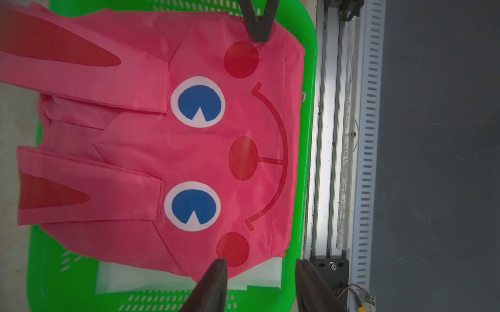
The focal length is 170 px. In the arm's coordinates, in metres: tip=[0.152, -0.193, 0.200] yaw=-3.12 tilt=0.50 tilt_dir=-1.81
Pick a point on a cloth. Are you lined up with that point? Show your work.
Cloth: pixel (158, 173)
Going straight down, the gripper lands at: (243, 215)
Offset right in the picture: about -0.083 m
Offset up in the picture: about 0.042 m
Picture right, in the arm's axes = (cos(yaw), sin(yaw)) = (cos(-3.12), sin(-3.12)) = (-1.000, -0.022)
Picture up, in the arm's axes = (-sin(yaw), cos(yaw)) = (0.022, -1.000)
Move = offset right * picture right + offset up * picture up = -0.083 * (-1.000, -0.022) + 0.042 * (0.022, -1.000) = (0.084, -0.040) m
New position = tip + move = (0.152, -0.193) + (0.084, -0.040) = (0.236, -0.233) m
Length of the move = sqrt(0.084^2 + (-0.040)^2) = 0.093 m
Lined up (within 0.02 m)? 0.093 >= 0.02, so no
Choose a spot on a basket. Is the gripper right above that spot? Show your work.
Basket: pixel (61, 272)
Going straight down, the gripper lands at: (243, 215)
Offset right in the picture: about -0.183 m
Offset up in the picture: about -0.051 m
Picture right, in the arm's axes = (cos(yaw), sin(yaw)) = (cos(-3.12), sin(-3.12)) = (-1.000, -0.022)
Picture up, in the arm's axes = (-sin(yaw), cos(yaw)) = (0.022, -1.000)
Move = offset right * picture right + offset up * picture up = -0.183 * (-1.000, -0.022) + (-0.051) * (0.022, -1.000) = (0.182, 0.055) m
New position = tip + move = (0.152, -0.193) + (0.182, 0.055) = (0.334, -0.138) m
Length of the move = sqrt(0.182^2 + 0.055^2) = 0.190 m
Lined up (within 0.02 m)? 0.190 >= 0.02, so no
